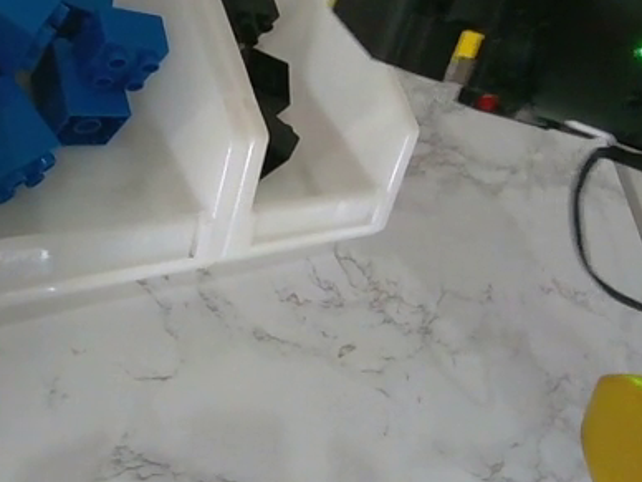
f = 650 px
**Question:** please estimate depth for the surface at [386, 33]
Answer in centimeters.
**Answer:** Depth: 22.7cm.

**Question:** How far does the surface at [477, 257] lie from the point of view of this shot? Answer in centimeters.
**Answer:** About 49.1cm from the camera.

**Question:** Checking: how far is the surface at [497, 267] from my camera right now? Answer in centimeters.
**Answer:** The camera is 50.2cm from the surface at [497, 267].

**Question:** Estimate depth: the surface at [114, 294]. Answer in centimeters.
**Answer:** I'd say 29.7cm.

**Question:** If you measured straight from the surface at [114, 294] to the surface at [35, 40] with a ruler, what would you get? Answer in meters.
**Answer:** Roughly 0.119m in a straight line.

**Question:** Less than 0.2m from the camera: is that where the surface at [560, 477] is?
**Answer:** no

